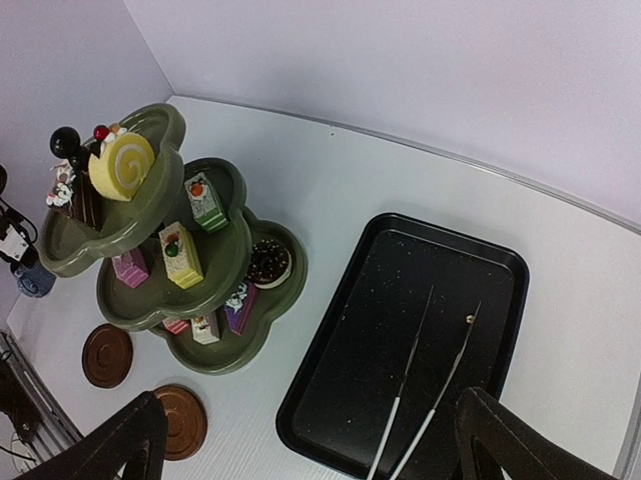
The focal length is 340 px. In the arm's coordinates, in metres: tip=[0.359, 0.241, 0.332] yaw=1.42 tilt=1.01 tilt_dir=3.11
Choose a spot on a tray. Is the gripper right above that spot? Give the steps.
Tray: at (337, 404)
Spot straight below the gripper: (361, 422)
Offset right in the image ≈ -0.030 m
Offset up in the image ≈ 0.025 m
Image right, in the arm's axes = (cos(yaw), sin(yaw)) = (cos(1.42), sin(1.42)) = (0.150, 0.989)
Image up, in the arm's axes = (-sin(yaw), cos(yaw)) = (-0.989, 0.150)
Move = offset right × image right + offset up × image up = -0.030 × (0.150, 0.989) + 0.025 × (-0.989, 0.150) = (-0.029, -0.026) m
New position = tip + move = (0.359, 0.241) + (-0.029, -0.026) = (0.330, 0.215) m
Distance to move = √((-0.029)² + (-0.026)²) = 0.039 m
Lined up (within 0.02 m)? 0.039 ≥ 0.02, so no
